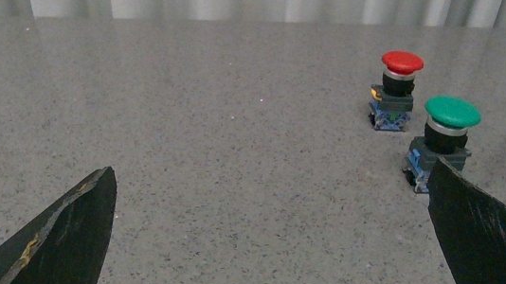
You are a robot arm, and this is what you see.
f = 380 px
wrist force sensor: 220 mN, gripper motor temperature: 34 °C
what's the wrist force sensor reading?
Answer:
220 mN
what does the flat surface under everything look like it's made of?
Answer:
it looks like speckled stone, or something made to look like it.
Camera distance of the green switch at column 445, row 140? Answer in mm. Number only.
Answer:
284
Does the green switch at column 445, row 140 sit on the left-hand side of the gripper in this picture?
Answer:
nope
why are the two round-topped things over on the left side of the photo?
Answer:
they're actually on the right side of the photo, not the left.
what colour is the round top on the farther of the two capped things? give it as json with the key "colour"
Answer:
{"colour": "red"}
